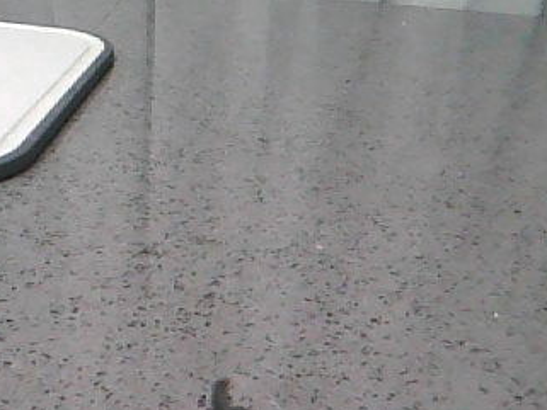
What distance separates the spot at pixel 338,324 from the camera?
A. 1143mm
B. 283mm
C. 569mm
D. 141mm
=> B. 283mm
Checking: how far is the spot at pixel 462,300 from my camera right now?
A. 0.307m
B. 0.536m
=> A. 0.307m
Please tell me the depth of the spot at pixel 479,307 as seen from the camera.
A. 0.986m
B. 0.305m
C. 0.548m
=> B. 0.305m
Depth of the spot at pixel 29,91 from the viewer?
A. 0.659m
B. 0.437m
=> B. 0.437m
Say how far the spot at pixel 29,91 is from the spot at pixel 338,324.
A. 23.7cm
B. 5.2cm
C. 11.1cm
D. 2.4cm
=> A. 23.7cm
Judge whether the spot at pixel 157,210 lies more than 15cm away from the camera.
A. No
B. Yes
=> B. Yes
